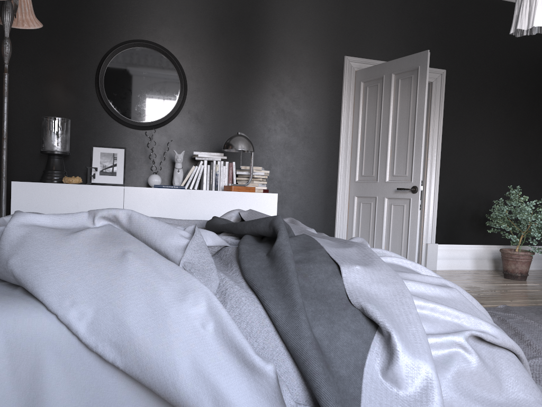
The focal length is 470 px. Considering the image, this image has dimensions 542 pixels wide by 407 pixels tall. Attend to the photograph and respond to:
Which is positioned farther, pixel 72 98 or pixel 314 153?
pixel 314 153

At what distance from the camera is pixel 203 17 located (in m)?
5.04

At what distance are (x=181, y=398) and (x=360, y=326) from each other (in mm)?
526

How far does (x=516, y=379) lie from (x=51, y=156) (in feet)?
14.2

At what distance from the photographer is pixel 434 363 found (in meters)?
1.27

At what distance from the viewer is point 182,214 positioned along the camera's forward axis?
14.6 feet

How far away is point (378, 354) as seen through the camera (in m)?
1.30

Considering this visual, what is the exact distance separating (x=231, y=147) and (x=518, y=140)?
162 inches

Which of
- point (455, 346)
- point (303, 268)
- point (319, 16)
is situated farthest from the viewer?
point (319, 16)

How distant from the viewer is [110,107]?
15.7 feet

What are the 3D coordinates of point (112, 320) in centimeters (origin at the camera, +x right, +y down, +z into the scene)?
(-41, 28, 122)

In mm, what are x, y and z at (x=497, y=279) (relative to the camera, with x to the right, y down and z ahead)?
(2664, 778, 5526)

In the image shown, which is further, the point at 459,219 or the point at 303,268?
the point at 459,219

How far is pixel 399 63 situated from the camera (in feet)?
16.3

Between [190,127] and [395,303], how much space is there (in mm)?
4054

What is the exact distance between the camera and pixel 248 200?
15.2ft

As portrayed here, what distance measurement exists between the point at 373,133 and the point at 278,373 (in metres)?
4.45

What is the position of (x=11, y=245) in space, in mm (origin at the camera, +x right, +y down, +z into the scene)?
(-764, 95, 1381)

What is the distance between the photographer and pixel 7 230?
1.42m

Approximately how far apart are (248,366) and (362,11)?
17.4 ft

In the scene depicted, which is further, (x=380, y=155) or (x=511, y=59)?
(x=511, y=59)

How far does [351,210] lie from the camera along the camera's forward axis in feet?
18.4

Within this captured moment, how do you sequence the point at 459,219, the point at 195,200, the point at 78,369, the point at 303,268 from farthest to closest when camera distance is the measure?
1. the point at 459,219
2. the point at 195,200
3. the point at 303,268
4. the point at 78,369
